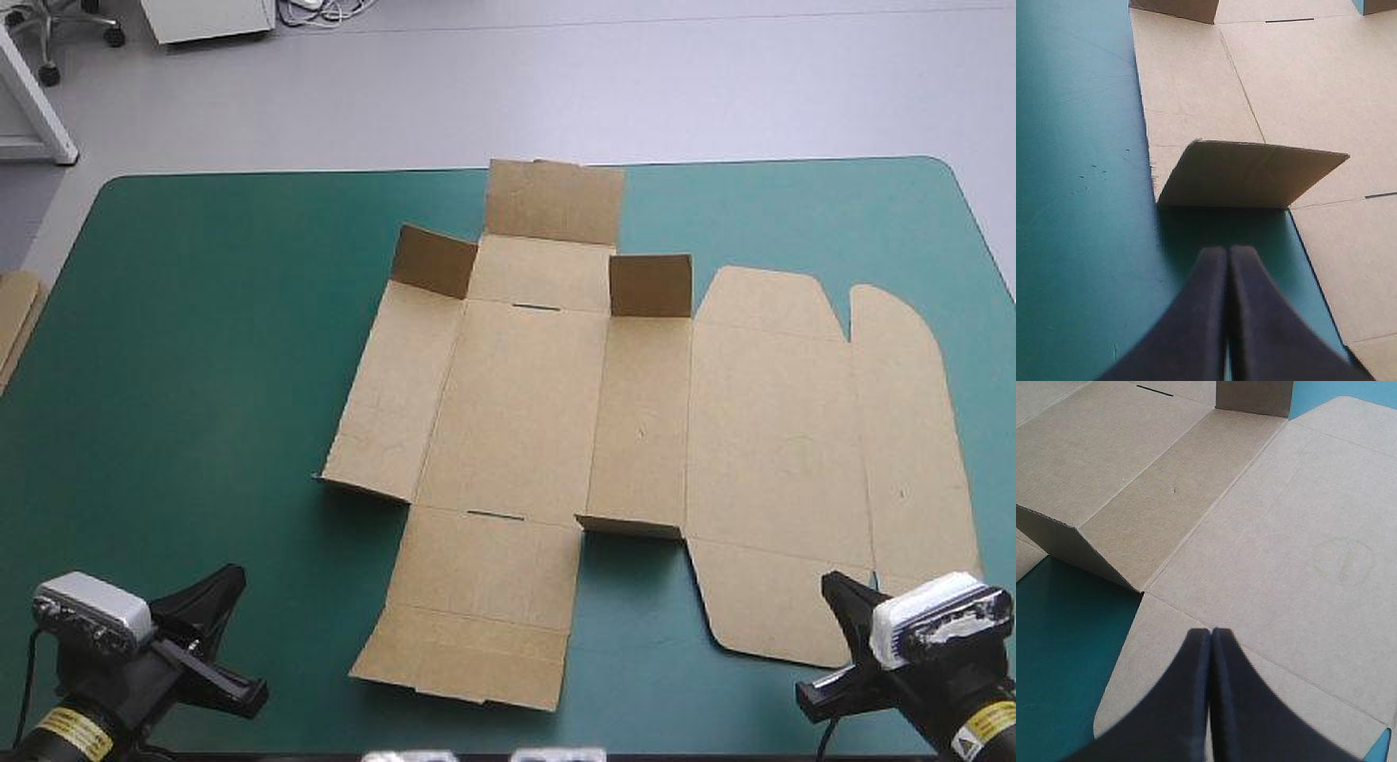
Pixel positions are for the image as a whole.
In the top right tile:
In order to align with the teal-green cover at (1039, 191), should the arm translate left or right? Left
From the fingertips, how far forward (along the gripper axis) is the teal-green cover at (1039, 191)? 203 mm
